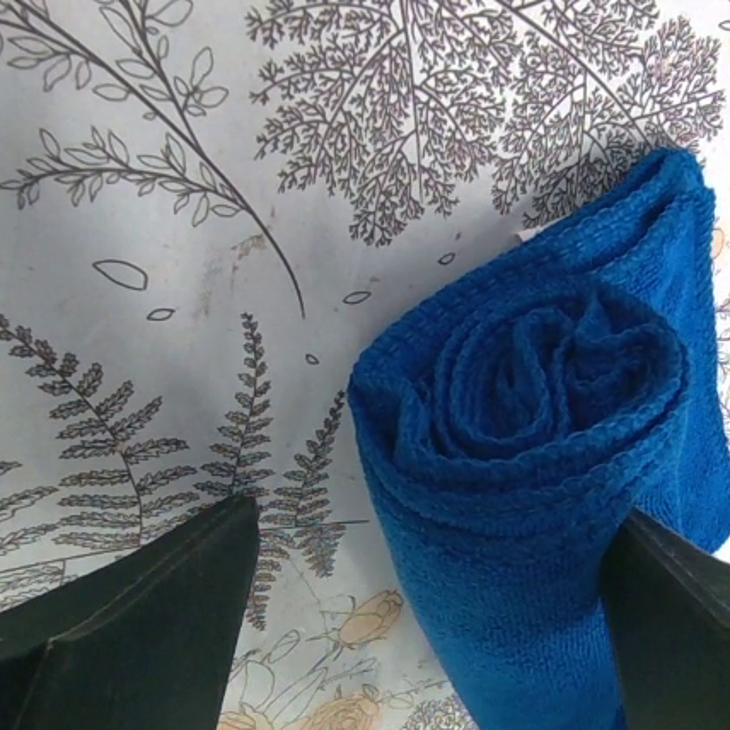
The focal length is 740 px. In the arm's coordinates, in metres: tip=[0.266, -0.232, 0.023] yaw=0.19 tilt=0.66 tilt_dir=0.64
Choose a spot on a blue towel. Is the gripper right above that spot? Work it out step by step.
Blue towel: pixel (539, 418)
Spot straight below the gripper: (422, 512)
Gap right in the image ≈ 0.016 m
Gap up in the image ≈ 0.025 m
Image right, in the arm's axes = (cos(yaw), sin(yaw)) = (cos(0.19), sin(0.19)) = (0.982, 0.189)
Image up, in the arm's axes = (-sin(yaw), cos(yaw)) = (-0.189, 0.982)
Move = gap right × image right + gap up × image up = 0.016 × (0.982, 0.189) + 0.025 × (-0.189, 0.982) = (0.011, 0.028) m
New position = tip + move = (0.266, -0.232) + (0.011, 0.028) = (0.277, -0.204) m
Distance to move = √(0.011² + 0.028²) = 0.030 m
Lined up (within 0.02 m)? 0.030 ≥ 0.02, so no
